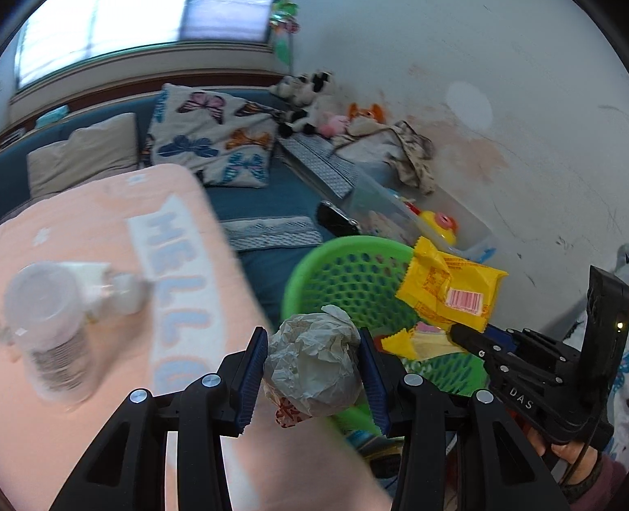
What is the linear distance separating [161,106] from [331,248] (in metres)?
1.01

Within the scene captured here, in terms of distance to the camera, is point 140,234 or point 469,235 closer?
point 140,234

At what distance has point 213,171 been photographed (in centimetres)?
89.5

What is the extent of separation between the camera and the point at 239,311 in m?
0.24

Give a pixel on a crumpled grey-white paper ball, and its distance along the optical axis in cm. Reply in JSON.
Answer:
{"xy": [314, 368], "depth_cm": 9.4}

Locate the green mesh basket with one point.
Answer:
[351,270]

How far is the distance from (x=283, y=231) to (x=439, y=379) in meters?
0.63

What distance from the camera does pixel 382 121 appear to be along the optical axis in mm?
913

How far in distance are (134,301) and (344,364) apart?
0.699 ft

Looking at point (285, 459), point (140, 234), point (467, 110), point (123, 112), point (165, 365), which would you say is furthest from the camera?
point (123, 112)

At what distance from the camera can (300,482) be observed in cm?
13.4

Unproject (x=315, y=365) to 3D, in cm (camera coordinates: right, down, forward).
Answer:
(0.1, 4.4, 9.4)

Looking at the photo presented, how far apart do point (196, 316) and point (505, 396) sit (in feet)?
0.86

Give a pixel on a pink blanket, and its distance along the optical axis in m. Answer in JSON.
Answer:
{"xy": [107, 222], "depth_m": 0.272}

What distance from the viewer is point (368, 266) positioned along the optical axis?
1.205ft

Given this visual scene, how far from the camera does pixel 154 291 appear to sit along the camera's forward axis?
225 mm

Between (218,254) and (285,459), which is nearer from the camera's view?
(285,459)

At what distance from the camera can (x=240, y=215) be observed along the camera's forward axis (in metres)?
0.83

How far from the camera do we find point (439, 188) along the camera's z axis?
0.79m

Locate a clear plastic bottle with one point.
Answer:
(50, 319)

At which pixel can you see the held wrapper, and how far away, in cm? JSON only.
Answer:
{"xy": [449, 287], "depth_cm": 18.6}

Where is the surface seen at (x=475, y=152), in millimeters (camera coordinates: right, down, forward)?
(529, -348, 650)
